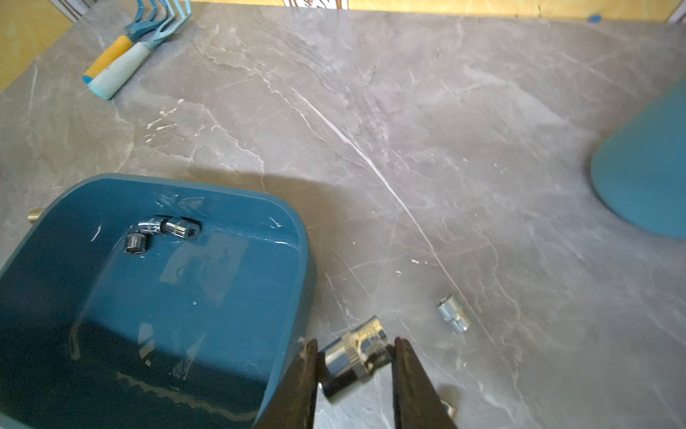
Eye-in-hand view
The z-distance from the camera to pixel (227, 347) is 21 cm.
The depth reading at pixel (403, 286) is 21 cm.
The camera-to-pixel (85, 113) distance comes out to 37 cm.
